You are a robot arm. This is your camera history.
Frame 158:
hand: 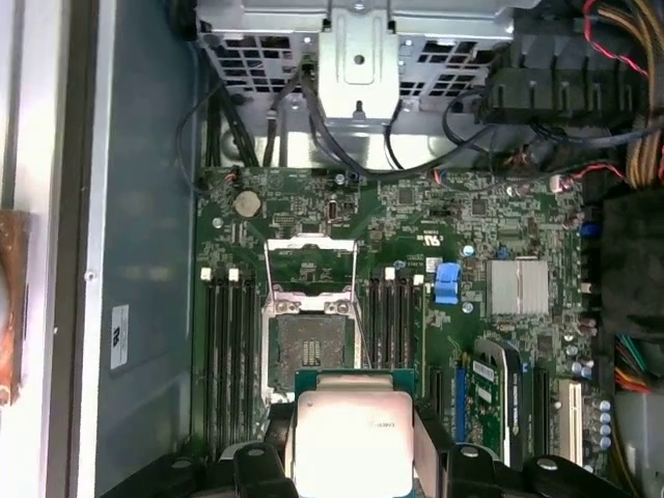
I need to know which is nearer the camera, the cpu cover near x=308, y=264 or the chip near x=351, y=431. the chip
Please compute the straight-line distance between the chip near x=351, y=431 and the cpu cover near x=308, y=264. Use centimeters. 18.2cm
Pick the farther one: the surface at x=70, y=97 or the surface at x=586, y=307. the surface at x=586, y=307
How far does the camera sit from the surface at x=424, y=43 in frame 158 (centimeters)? 25.7cm
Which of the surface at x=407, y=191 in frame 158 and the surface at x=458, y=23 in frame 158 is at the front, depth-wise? the surface at x=458, y=23 in frame 158
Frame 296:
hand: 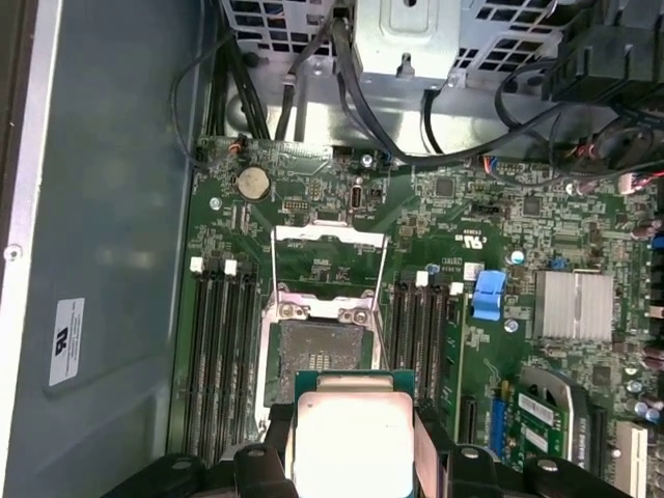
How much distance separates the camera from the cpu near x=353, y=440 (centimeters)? 14.5cm
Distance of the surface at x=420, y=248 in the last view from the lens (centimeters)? 26.4cm
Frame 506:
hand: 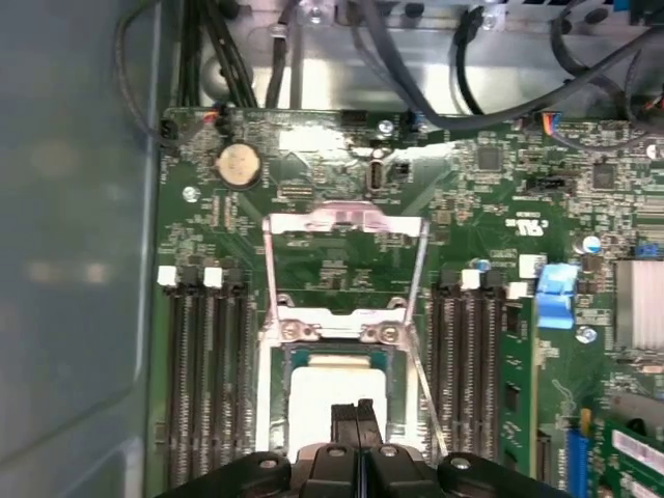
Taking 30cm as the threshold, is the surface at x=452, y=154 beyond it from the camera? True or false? false
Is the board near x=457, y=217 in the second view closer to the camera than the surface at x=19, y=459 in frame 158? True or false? true
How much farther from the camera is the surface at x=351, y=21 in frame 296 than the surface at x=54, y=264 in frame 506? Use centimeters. 7.4cm
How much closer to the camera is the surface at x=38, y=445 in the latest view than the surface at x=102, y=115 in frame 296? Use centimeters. 3.2cm
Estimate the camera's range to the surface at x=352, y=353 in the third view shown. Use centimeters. 19.2cm
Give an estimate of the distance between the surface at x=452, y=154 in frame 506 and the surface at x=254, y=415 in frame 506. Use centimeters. 15.9cm
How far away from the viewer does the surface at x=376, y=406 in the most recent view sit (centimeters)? 18.7cm
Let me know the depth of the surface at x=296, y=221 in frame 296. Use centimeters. 26.4cm
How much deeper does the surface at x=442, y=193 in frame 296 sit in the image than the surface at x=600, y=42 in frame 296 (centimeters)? 7.1cm
